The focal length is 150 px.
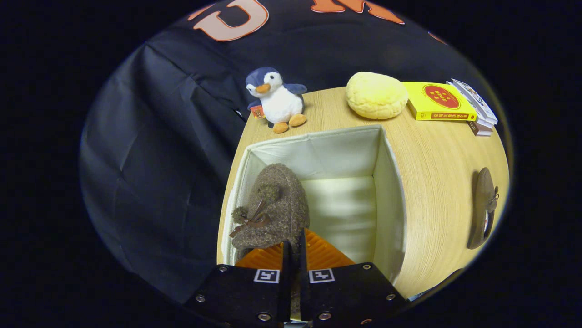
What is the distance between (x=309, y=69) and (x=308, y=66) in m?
0.015

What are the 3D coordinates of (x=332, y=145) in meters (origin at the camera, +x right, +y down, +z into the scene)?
(0.046, -0.036, 0.183)

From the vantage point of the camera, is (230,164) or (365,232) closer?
(365,232)

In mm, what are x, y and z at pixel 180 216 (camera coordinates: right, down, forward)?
(-503, 230, 477)

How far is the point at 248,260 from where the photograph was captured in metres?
0.081

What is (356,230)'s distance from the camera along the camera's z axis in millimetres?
235

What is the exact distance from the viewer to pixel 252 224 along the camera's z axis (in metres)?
0.124

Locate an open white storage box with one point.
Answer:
[390,191]

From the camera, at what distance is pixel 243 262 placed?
78 millimetres

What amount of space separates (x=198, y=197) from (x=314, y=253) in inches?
27.42

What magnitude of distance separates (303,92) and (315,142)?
0.853 ft

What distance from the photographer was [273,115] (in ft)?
1.259

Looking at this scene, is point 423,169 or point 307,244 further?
point 423,169

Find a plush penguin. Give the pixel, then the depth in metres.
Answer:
(277, 99), 0.349 metres

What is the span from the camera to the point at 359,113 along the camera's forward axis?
0.315m

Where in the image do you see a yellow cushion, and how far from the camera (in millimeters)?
[376,94], 251 millimeters

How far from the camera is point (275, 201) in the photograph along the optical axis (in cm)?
14.0

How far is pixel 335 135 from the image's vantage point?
0.164m

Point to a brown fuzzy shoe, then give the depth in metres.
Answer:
(277,205), 0.137 metres

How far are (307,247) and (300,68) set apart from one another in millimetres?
653
